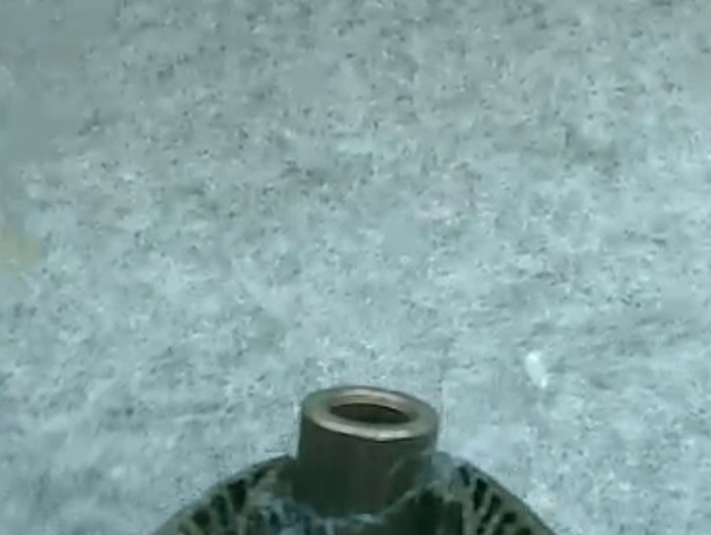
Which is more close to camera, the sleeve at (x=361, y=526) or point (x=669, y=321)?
The sleeve at (x=361, y=526).
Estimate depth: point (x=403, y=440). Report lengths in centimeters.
10.4 centimeters.
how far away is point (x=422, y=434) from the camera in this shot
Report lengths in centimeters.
10.6 centimeters.
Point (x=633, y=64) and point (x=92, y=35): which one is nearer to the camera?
Point (x=633, y=64).
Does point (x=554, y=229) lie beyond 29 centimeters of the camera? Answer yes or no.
No.
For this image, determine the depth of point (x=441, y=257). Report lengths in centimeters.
21.3 centimeters.
